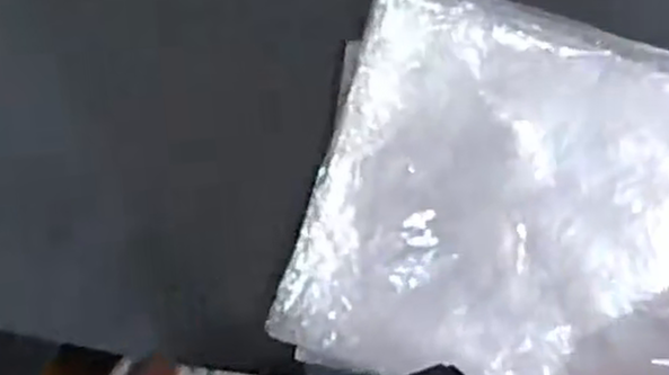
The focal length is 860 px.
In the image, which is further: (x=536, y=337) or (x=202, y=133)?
(x=202, y=133)

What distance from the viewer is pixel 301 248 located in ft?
2.27

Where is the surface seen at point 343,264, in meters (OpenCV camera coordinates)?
(0.009, 0.061, 0.691)

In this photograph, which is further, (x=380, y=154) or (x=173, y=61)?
(x=173, y=61)

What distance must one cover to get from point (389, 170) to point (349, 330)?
13.2 cm

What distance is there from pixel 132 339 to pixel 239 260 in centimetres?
11.3

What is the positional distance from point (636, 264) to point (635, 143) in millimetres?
103

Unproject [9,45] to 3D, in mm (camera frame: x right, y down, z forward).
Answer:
(-271, -122, 765)

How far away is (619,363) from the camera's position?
0.69m

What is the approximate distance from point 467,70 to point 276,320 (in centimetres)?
25.1

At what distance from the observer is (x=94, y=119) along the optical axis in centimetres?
78.0

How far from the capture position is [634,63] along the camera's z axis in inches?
27.83

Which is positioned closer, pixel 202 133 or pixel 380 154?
pixel 380 154

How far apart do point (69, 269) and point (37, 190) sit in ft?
0.24

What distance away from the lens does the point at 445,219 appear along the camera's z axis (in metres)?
0.69

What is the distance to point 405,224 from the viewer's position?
2.278 feet

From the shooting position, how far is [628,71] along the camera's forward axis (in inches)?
27.69

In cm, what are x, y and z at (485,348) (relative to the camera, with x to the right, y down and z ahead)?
(12.4, 13.1, 69.2)

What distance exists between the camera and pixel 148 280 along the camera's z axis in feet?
2.60

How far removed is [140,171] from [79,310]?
0.426 ft

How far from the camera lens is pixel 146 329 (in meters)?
0.79
